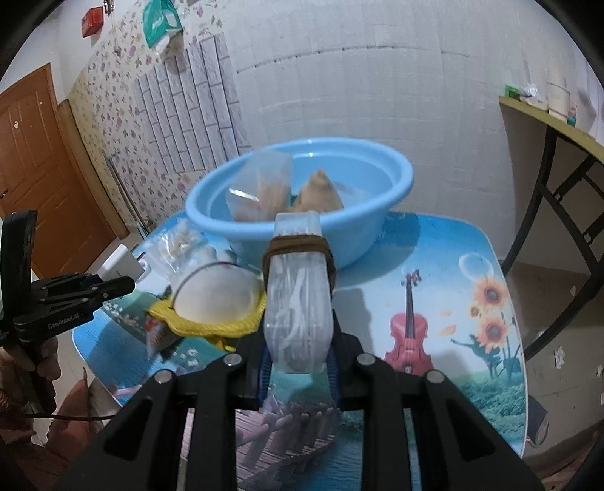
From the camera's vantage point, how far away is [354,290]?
8.89 inches

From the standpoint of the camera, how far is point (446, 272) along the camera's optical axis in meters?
0.218

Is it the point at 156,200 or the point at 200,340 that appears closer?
the point at 200,340

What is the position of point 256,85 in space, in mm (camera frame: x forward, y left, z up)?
(638, 150, 588)

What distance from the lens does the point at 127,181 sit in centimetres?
124.9

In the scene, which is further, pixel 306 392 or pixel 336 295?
pixel 336 295

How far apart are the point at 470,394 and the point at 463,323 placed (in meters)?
0.069

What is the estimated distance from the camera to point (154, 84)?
0.694 metres

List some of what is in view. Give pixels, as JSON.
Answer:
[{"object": "brown band", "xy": [299, 246]}]

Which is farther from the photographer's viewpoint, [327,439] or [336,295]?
[336,295]

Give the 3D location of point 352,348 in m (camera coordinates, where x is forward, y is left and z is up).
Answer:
(0.086, -0.021, -0.038)

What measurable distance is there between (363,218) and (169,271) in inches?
10.66

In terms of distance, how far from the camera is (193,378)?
0.227 ft

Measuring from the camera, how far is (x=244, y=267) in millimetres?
277

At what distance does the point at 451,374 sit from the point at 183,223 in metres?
0.377

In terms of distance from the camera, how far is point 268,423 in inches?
5.48

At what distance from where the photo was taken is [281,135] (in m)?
0.757

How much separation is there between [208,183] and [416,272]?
0.899 feet
